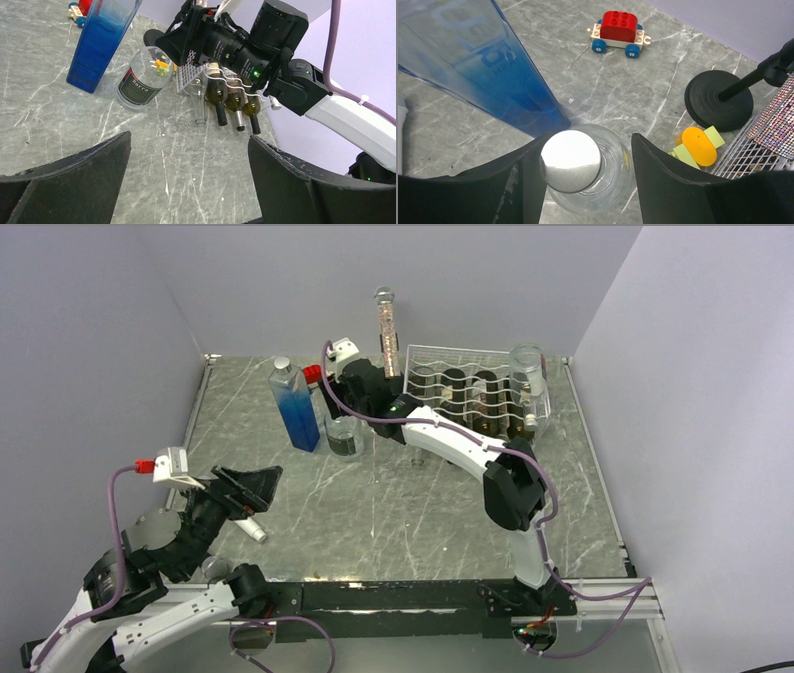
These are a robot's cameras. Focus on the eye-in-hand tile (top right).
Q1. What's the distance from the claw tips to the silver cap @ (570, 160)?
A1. 4.6 centimeters

